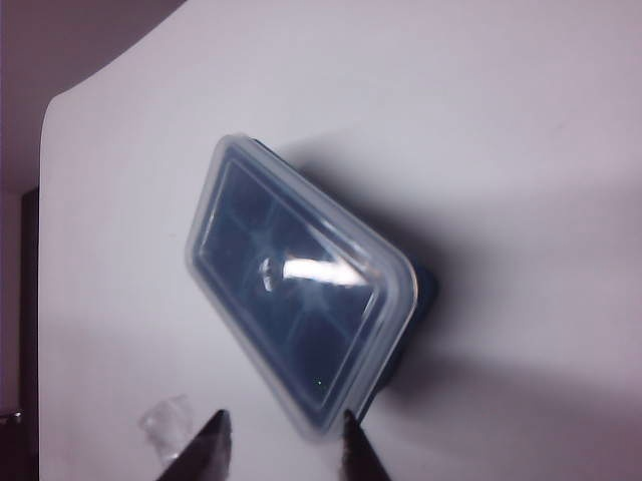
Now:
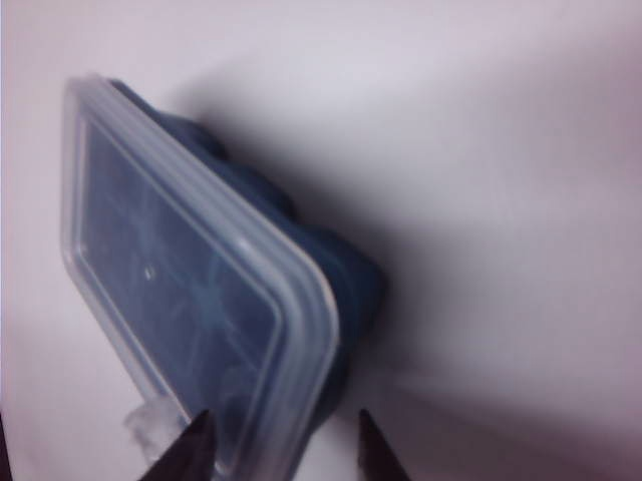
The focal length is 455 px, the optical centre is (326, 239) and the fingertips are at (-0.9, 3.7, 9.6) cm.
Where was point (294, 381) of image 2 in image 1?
[379, 340]
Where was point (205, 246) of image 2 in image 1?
[318, 246]
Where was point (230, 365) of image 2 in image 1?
[326, 334]
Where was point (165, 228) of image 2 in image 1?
[279, 239]
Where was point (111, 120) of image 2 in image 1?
[254, 159]
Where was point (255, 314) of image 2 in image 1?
[353, 295]
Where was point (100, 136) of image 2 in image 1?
[240, 172]
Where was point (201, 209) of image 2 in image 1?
[320, 219]
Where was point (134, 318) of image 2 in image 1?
[246, 303]
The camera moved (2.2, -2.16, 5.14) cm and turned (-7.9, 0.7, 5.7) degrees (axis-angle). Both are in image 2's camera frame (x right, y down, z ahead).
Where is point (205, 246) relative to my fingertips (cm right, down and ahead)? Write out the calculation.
In image 1: (318, 246)
Lens distortion: small
Without the rotation = (318, 246) rotated by (7.9, -0.7, -5.7) degrees = (310, 184)
Shift in x = 310 − 205 = 105 px
Pixels from centre = 310 − 326 = -16 px
Depth = (focal length × move right − pixels from centre × move ahead) / shift = (455 × 2.2 − (-16) × 5.14) / 105 = (1001 − (-82.24)) / 105 = 1083.24 / 105 = 10.3 cm
Right of the camera = (x − centre x) × depth / focal length = (205 − 326) × 10.3 / 455 = -2.7 cm
Down from the camera = (y − centre y) × depth / focal length = (246 − 239) × 10.3 / 455 = 0.2 cm
Offset = (right, down, depth) − fingertips = (-2.7, 0.2, 10.3) − (-0.9, 3.7, 9.6) = (-1.8, -3.5, 0.7) cm
Would the fingertips close on that exact spot? no
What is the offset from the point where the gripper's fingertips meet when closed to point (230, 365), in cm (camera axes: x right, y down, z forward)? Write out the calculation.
In image 1: (326, 334)
Lens distortion: small
Without the rotation = (326, 334) rotated by (7.9, -0.7, -5.7) degrees = (327, 270)
Shift in x = 327 − 230 = 97 px
Pixels from centre = 327 − 326 = 1 px
Depth = (focal length × move right − pixels from centre × move ahead) / shift = (455 × 2.2 − 1 × 5.14) / 97 = (1001 − 5.14) / 97 = 995.86 / 97 = 10.3 cm
Right of the camera = (x − centre x) × depth / focal length = (230 − 326) × 10.3 / 455 = -2.2 cm
Down from the camera = (y − centre y) × depth / focal length = (365 − 239) × 10.3 / 455 = 2.9 cm
Offset = (right, down, depth) − fingertips = (-2.2, 2.9, 10.3) − (-0.9, 3.7, 9.6) = (-1.3, -0.8, 0.7) cm
Would the fingertips close on that exact spot? maybe
